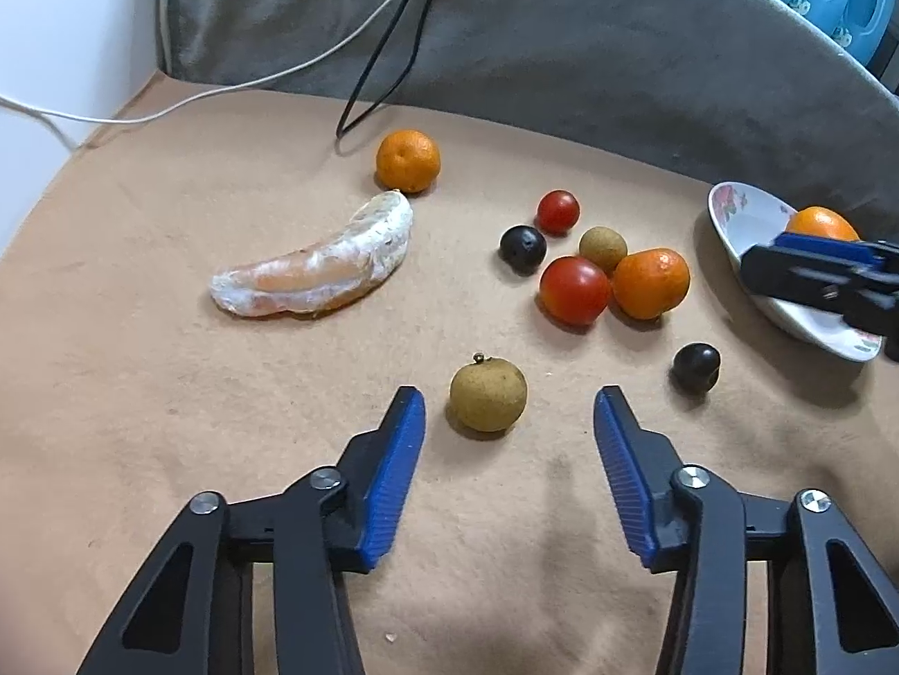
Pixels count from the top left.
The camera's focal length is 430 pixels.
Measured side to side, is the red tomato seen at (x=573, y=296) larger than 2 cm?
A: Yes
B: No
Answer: A
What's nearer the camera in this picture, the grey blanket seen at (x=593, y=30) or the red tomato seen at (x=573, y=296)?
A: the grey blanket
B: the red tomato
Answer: B
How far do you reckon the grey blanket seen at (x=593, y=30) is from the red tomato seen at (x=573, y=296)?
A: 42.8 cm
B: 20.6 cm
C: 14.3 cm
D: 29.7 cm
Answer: B
